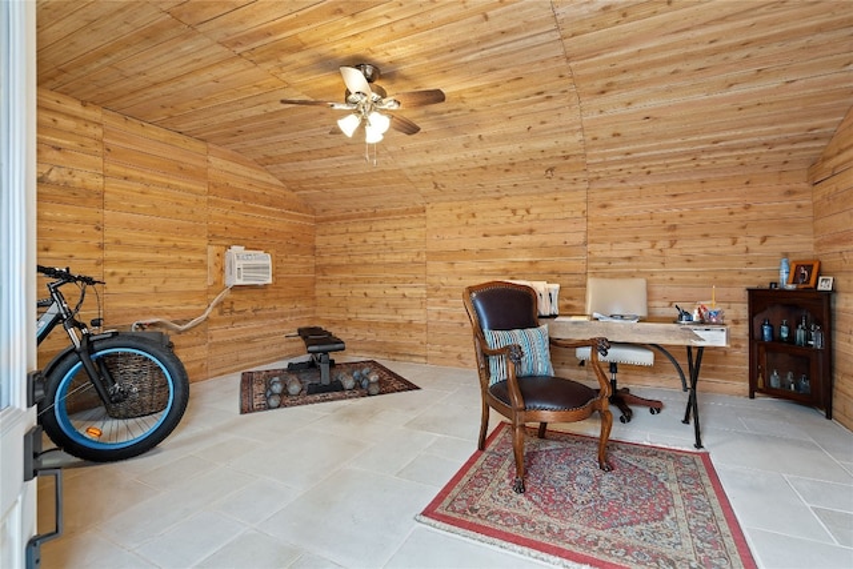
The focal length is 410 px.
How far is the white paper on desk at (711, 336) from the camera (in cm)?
271.1
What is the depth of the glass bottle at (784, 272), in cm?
364.3
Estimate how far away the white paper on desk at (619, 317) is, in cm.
320.7
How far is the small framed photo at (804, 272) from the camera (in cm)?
347.7
